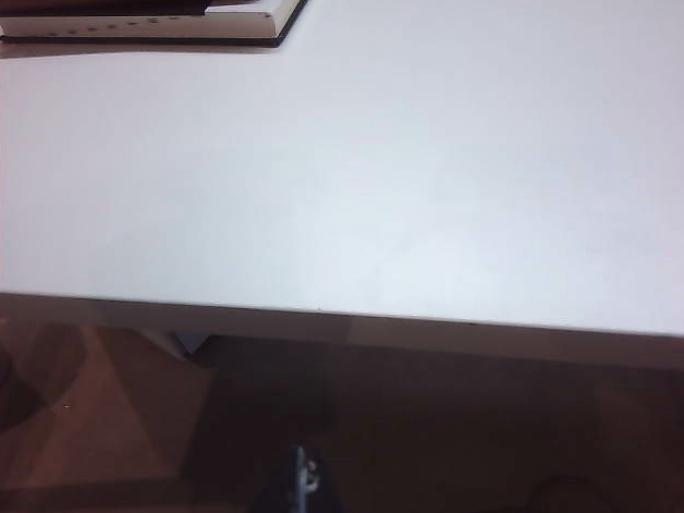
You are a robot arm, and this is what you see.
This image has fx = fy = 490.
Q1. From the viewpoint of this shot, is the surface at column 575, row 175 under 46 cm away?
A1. Yes

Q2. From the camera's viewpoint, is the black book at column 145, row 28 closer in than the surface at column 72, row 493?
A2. Yes

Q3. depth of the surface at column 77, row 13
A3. Around 37.4 cm

